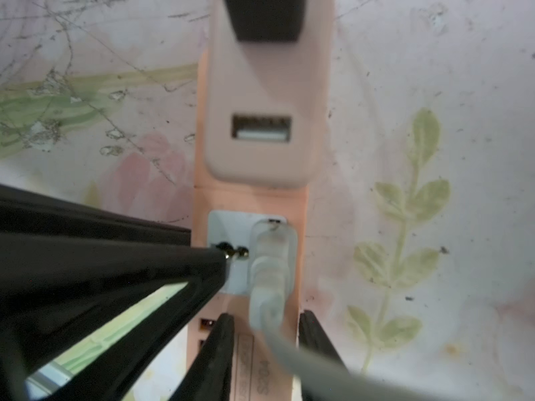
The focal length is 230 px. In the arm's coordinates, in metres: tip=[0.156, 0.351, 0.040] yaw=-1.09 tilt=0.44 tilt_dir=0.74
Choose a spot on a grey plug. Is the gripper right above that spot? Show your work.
Grey plug: at (273, 253)
Where the gripper would land: (272, 289)
Offset right in the picture ~ 0.004 m
Offset up in the picture ~ 0.032 m
Picture right, in the arm's axes = (cos(yaw), sin(yaw)) = (cos(-1.09), sin(-1.09)) = (0.462, -0.887)
Picture up, in the arm's axes = (-sin(yaw), cos(yaw)) = (0.887, 0.462)
Move = offset right * picture right + offset up * picture up = 0.004 * (0.462, -0.887) + 0.032 * (0.887, 0.462) = (0.030, 0.011) m
Goal = tip + move = (0.156, 0.351) + (0.030, 0.011) = (0.186, 0.362) m
Length of the move = sqrt(0.030**2 + 0.011**2) = 0.032 m
Lined up (within 0.02 m)? 0.032 >= 0.02, so no
